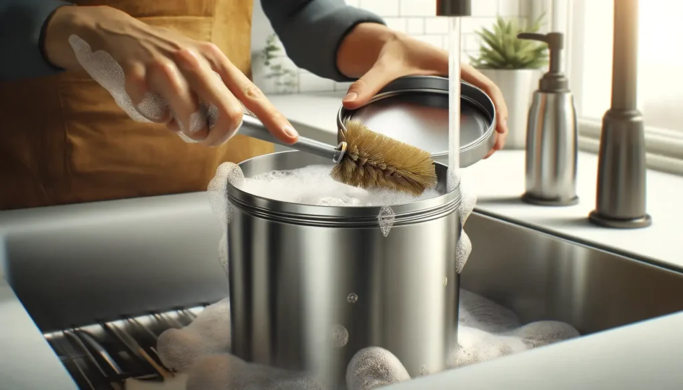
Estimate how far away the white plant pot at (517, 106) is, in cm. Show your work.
Edges: (512, 69), (512, 149)
True span ≈ 15.1 cm
Apparent span = 149 − 69 = 80 px
Focal length ≈ 710 px
Depth = focal length × true span / apparent span = 710 × 15.1 / 80 = 134.0 cm
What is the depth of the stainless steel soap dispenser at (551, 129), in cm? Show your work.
Edges: (546, 33), (550, 206)
True span ≈ 21.5 cm
Apparent span = √((550 − 546)² + (206 − 33)²) = 173 px
Depth = focal length × true span / apparent span = 710 × 21.5 / 173 = 88.2 cm
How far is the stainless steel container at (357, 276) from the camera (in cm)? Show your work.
Edges: (228, 287), (459, 287)
True span ≈ 16.9 cm
Apparent span = 459 − 228 = 231 px
Depth = focal length × true span / apparent span = 710 × 16.9 / 231 = 51.9 cm
